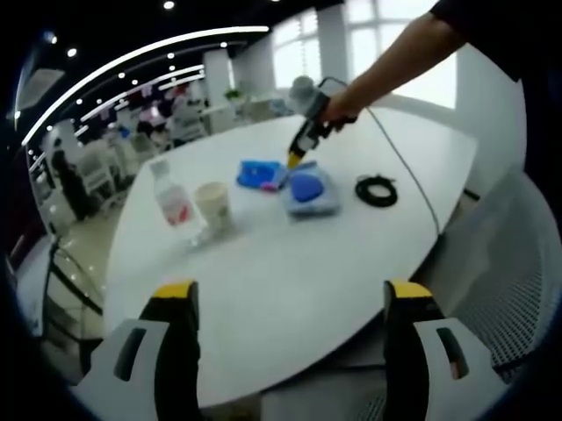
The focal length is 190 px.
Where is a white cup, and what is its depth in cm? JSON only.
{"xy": [212, 196], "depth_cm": 32.1}
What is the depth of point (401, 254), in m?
0.27
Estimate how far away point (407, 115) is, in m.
1.45
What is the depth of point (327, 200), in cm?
39.2
